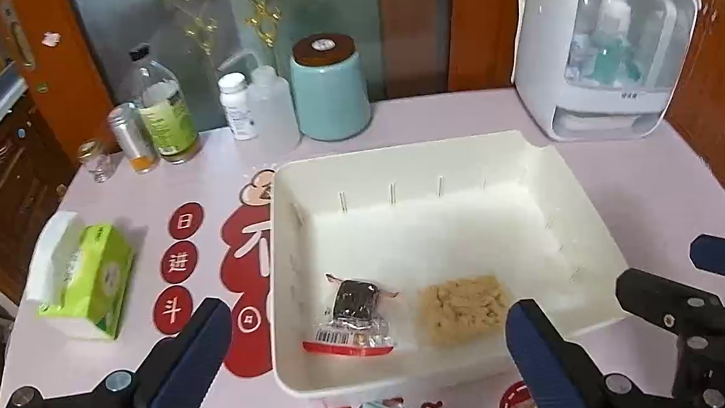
<question>I'm wondering whether the teal jar is less wide than 4 cm.
1. No 2. Yes</question>
<answer>1. No</answer>
<question>What's the end-to-end length of the teal jar?
1. 2.2 cm 2. 8.2 cm 3. 4.3 cm 4. 15.6 cm</question>
<answer>4. 15.6 cm</answer>
<question>Where along the depth axis is the white appliance @ (x=605, y=15), counting from the camera?
1. 28.2 cm 2. 39.5 cm</question>
<answer>2. 39.5 cm</answer>
<question>Quick one: the teal jar or the green tissue box, which is farther out from the camera?
1. the teal jar 2. the green tissue box</question>
<answer>1. the teal jar</answer>
